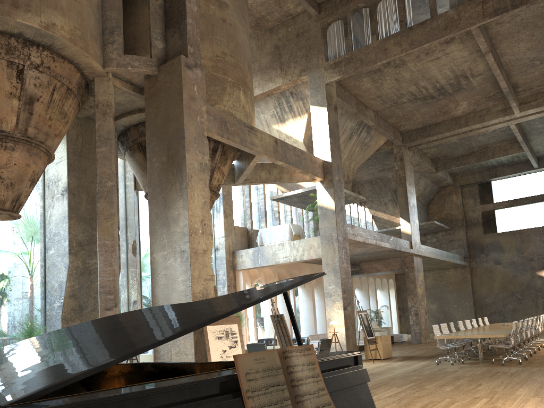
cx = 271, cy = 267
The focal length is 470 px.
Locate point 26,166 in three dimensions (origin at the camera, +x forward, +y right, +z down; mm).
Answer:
(8486, -4456, -1828)

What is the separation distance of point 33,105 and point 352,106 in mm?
11584

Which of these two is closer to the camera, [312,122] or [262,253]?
[312,122]

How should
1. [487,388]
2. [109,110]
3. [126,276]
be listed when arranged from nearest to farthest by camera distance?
[487,388], [109,110], [126,276]

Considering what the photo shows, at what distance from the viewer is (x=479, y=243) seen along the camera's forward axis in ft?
90.8

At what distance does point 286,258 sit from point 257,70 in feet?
22.3

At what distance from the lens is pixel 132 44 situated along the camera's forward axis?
11.0 m

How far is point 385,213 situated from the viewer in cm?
2762

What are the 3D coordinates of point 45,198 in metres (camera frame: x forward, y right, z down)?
(10.94, -5.30, -1.61)

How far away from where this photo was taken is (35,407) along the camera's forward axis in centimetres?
94

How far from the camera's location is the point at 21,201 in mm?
8683

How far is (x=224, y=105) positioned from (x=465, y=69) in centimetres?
925

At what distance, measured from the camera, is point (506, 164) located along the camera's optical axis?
26564mm

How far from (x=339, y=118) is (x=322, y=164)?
4054mm

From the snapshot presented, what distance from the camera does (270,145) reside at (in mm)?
12435

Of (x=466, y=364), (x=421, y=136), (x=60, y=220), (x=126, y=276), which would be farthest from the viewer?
(x=126, y=276)

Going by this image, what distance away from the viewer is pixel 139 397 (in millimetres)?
1100

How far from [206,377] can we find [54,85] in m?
8.79

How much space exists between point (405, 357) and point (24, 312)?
39337 mm

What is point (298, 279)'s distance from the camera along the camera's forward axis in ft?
6.17

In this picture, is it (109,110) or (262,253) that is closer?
(109,110)

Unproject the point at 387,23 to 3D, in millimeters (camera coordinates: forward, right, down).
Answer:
(14151, 3486, -7397)

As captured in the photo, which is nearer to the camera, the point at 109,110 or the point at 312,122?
the point at 109,110
